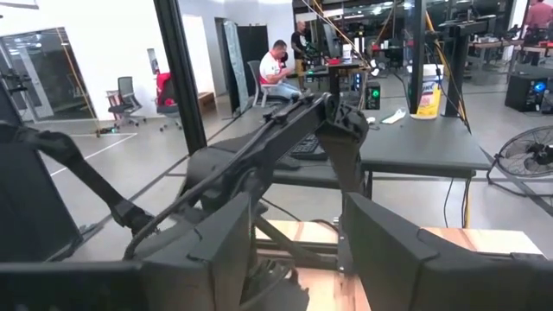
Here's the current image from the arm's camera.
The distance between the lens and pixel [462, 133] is 1.02 m.
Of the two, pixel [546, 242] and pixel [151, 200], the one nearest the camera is pixel [546, 242].
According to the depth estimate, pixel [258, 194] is 0.26 m from the camera.
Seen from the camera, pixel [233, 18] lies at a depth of 5.36 m.
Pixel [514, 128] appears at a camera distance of 3.62 m.
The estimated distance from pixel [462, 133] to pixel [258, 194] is 1.04 m.
